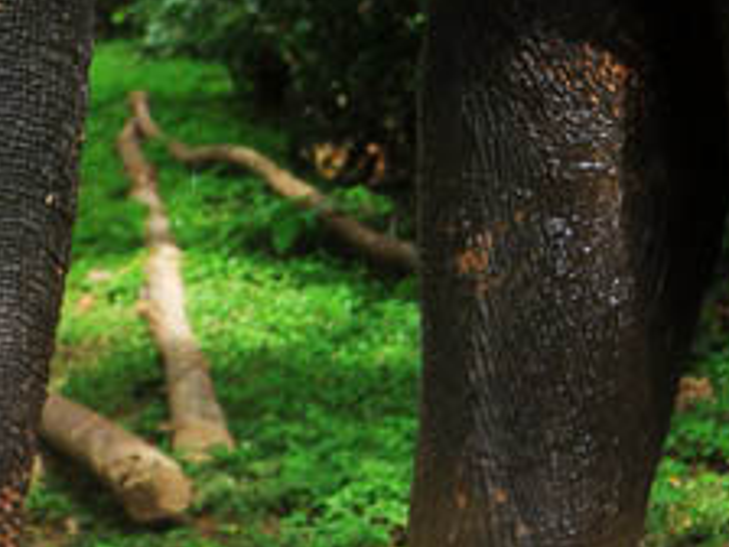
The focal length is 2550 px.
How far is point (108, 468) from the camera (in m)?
5.59
